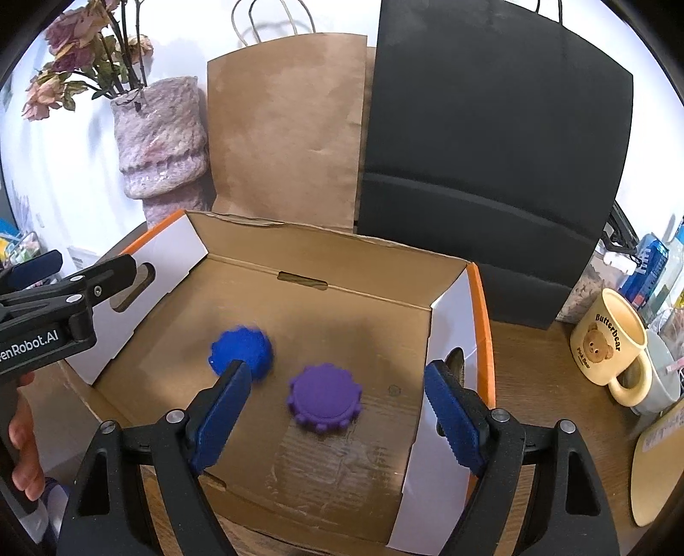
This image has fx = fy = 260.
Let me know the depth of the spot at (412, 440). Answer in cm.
The spot at (412, 440) sits about 16.0 cm away.
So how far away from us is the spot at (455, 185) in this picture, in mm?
Around 188 mm.
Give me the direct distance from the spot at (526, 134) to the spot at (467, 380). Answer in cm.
Close to 19.3 cm.
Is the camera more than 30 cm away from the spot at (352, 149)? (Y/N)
N
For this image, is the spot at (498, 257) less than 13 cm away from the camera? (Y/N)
N
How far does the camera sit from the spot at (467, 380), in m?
I'd estimate 0.142 m.
